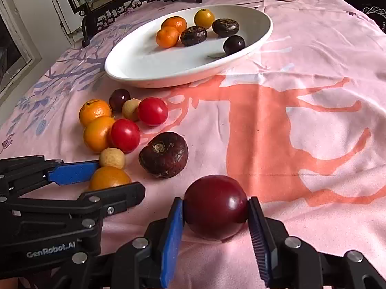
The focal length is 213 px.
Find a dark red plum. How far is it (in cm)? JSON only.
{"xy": [214, 205], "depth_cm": 11.1}
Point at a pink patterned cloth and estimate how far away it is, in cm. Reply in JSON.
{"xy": [341, 148], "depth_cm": 15.2}
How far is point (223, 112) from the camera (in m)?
0.203
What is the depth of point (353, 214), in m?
0.116
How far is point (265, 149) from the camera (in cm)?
16.8
